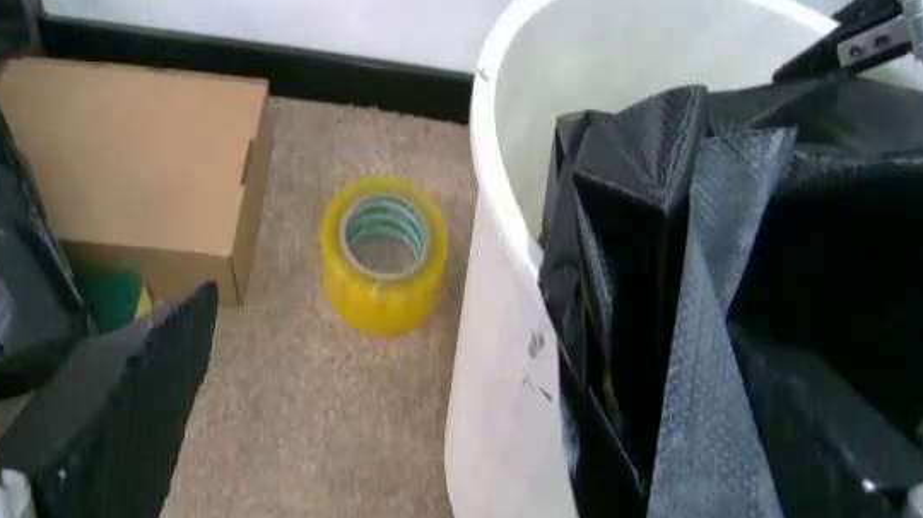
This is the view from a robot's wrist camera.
Of the yellow tape roll and the trash bin, which one is farther from the camera?
the yellow tape roll
To pick up the yellow tape roll, how wide is it across in inches?
4.6 inches
The cardboard box is how far from the camera in inches?
20.9 inches
